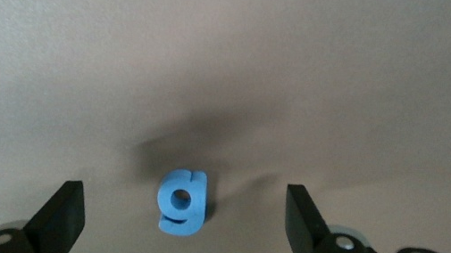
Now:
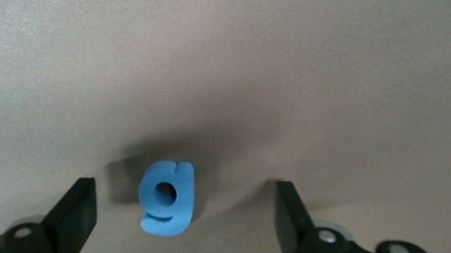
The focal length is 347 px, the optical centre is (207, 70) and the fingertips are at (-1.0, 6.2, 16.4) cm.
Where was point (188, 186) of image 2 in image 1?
[202, 192]
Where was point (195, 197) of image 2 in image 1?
[208, 195]
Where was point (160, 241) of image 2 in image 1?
[176, 238]
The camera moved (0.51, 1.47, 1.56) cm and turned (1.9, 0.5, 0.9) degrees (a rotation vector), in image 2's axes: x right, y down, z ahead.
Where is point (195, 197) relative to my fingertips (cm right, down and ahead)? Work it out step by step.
Match in image 1: (208, 195)
Lens distortion: small
Corrected for the turn = (208, 195) rotated by (-1.9, -0.5, -0.9) degrees = (207, 208)
Parallax in x = 207 - 195 = 12 px
Pixels from centre = 207 - 207 = 0 px
Depth = (focal length * move right - pixels from centre * move ahead) / parallax = (347 * 0.51 - 0 * 1.56) / 12 = (176.97 - 0) / 12 = 176.97 / 12 = 14.7 cm
Right of the camera = (x - centre x) * depth / focal length = (195 - 207) * 14.7 / 347 = -0.5 cm
Down from the camera = (y - centre y) * depth / focal length = (197 - 70) * 14.7 / 347 = 5.4 cm
From the fingertips = (right, down, depth) - fingertips = (-0.5, 5.4, 14.7) - (-1.0, 6.2, 16.4) = (0.5, -0.8, -1.7) cm
Is that point where the fingertips would close? yes
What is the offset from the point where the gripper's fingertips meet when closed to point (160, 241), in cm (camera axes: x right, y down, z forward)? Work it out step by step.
Match in image 1: (176, 238)
Lens distortion: small, but the point shifts too little to triangulate reliably
Depth by eye ≈ 16.3 cm
Right of the camera = (x - centre x) * depth / focal length = (160 - 207) * 16.3 / 347 = -2.2 cm
Down from the camera = (y - centre y) * depth / focal length = (241 - 70) * 16.3 / 347 = 8.0 cm
From the fingertips = (right, down, depth) - fingertips = (-2.2, 8.0, 16.3) - (-1.0, 6.2, 16.4) = (-1.2, 1.8, -0.1) cm
Is that point where the fingertips would close? no
